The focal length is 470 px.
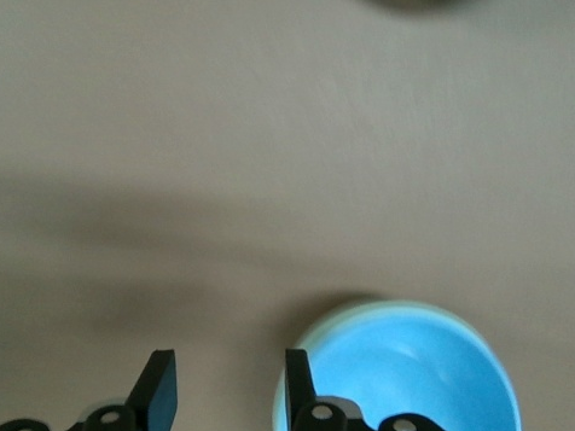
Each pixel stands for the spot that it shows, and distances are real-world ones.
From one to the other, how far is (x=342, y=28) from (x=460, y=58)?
78 mm

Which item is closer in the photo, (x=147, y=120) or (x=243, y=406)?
(x=147, y=120)

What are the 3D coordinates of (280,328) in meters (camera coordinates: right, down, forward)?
(-0.005, 0.076, 0.317)

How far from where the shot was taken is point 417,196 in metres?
0.31

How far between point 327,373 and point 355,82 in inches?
7.31

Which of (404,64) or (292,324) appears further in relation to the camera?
(292,324)

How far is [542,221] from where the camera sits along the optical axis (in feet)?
1.06

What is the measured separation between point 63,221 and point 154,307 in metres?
0.08

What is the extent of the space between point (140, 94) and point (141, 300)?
13.2cm

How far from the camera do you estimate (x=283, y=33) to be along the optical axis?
0.28 metres

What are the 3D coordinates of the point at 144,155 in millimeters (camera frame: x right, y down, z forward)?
(-90, -38, 288)

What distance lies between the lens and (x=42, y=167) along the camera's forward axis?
28.2 cm

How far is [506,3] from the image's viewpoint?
0.968 feet

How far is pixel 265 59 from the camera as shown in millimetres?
286

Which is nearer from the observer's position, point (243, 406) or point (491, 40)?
point (491, 40)

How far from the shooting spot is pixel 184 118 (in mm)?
287

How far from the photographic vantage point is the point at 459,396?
12.07 inches

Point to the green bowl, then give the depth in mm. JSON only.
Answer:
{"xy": [377, 308], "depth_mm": 301}
